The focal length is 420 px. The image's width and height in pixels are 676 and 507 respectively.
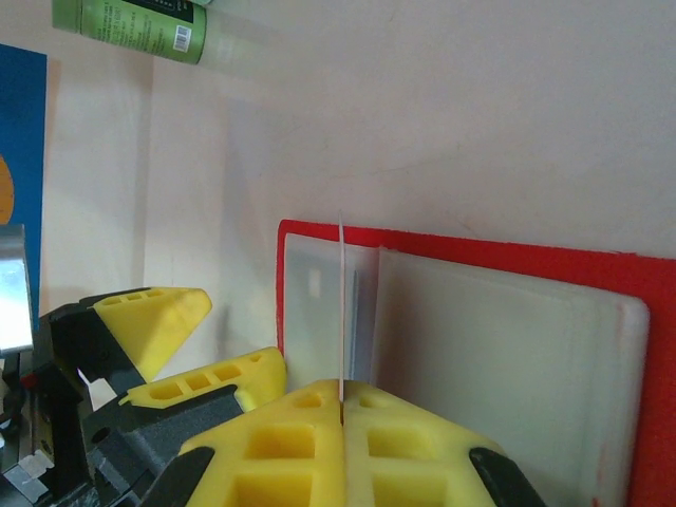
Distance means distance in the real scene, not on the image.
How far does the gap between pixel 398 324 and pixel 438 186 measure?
43 mm

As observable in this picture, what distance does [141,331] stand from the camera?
242 millimetres

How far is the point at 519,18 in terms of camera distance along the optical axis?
0.321 ft

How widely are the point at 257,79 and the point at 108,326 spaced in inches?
6.50

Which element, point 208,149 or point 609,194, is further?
point 208,149

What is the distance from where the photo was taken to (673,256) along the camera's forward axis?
0.233ft

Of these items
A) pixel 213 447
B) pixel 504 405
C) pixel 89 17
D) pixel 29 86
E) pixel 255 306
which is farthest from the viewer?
pixel 29 86

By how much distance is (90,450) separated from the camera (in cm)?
12.5

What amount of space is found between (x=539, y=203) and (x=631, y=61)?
31 millimetres

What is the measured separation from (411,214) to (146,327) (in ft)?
0.613

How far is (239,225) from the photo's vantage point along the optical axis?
0.259m

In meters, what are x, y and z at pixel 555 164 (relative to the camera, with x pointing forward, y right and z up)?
(0.089, 0.047, 0.019)

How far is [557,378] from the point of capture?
8.7 cm

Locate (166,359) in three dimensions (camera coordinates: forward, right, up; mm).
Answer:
(253, -104, -65)

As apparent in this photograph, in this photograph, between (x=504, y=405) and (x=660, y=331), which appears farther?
(x=504, y=405)

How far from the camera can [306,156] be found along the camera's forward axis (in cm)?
18.6

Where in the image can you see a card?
[341,300]

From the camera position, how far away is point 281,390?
173mm
